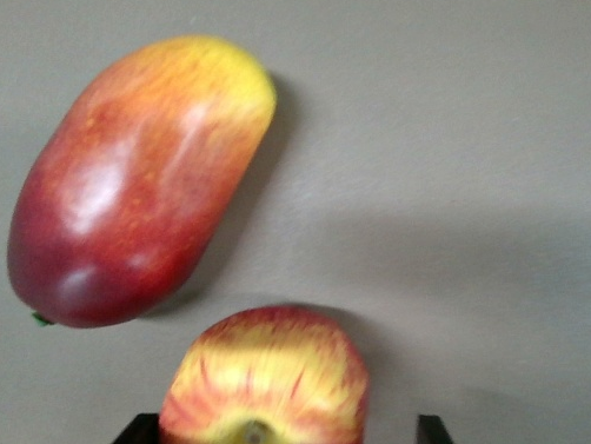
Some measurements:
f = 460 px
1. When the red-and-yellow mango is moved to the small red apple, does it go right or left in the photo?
right
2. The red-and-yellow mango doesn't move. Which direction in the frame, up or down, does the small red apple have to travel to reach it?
up
